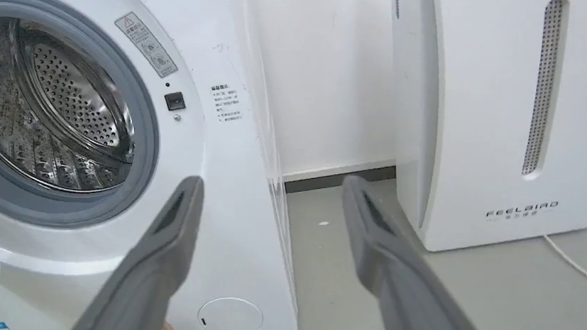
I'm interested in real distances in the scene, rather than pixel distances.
* **direct distance the spot at pixel (167, 87)–the spot at pixel (290, 40):** 525 mm.
* **the white FEELBIRD appliance seen at (488, 93) vs the spot at pixel (543, 221) farther:** The spot at pixel (543, 221).
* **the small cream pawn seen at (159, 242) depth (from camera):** Not in view.
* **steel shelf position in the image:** Not visible.
